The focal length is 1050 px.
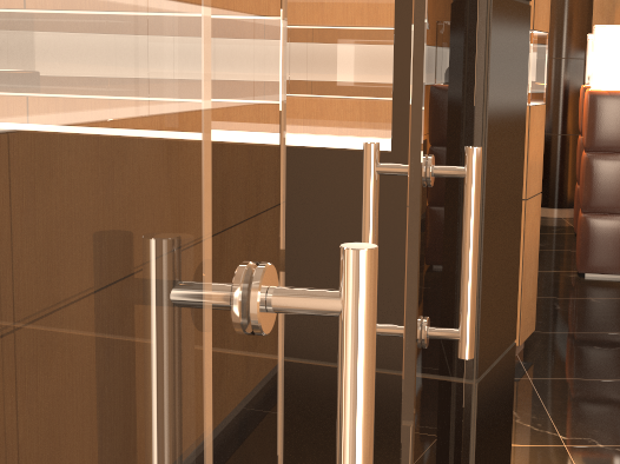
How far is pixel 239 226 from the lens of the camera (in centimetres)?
64

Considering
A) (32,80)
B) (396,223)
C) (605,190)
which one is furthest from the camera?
(605,190)

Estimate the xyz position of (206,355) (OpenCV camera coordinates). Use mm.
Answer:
(-57, 68, 590)

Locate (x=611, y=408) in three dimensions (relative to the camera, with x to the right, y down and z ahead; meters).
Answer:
(1.48, 0.87, 5.04)

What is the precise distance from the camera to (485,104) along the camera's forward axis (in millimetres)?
2275

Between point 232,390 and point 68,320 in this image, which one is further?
point 232,390

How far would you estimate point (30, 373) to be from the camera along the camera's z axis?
15.6 inches

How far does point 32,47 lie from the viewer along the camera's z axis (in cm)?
39

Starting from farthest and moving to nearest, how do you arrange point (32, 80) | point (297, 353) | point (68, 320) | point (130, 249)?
point (297, 353) > point (130, 249) > point (68, 320) > point (32, 80)

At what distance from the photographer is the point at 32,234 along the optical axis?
0.39 meters

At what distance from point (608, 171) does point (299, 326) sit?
19.8 ft

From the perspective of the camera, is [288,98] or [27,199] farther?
[288,98]

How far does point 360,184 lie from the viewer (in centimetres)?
242

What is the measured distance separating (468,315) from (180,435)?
1.02 m

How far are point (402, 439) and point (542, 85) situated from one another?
4614 millimetres

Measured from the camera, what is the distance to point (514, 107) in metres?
2.51

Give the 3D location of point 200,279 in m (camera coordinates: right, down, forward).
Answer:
(-0.06, 0.03, 0.57)

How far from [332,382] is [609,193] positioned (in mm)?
6023

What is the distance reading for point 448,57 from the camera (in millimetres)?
1712

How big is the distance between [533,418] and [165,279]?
181 inches

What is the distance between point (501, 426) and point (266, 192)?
2087mm

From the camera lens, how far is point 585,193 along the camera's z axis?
810cm

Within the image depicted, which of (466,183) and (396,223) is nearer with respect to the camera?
(466,183)
